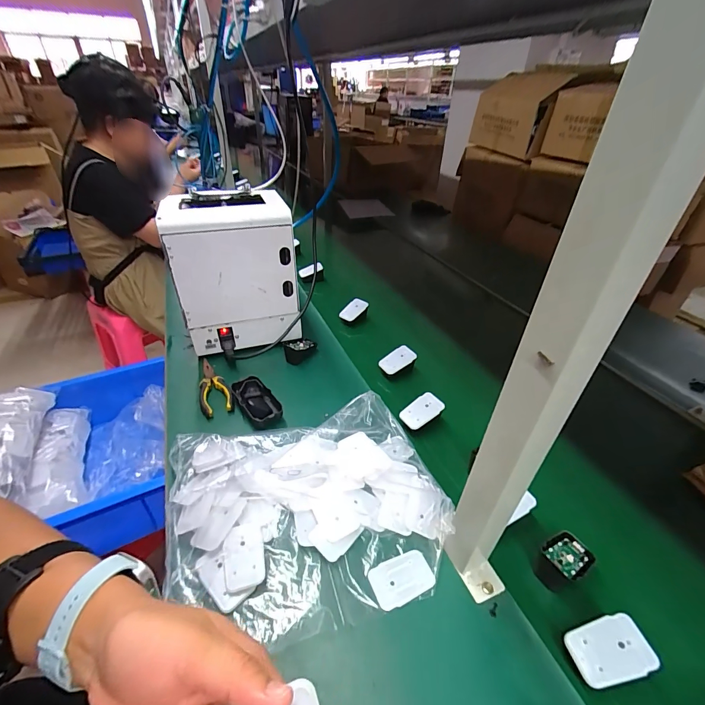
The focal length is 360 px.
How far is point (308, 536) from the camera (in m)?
0.431
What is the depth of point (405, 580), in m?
0.397
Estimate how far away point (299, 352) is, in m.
0.704
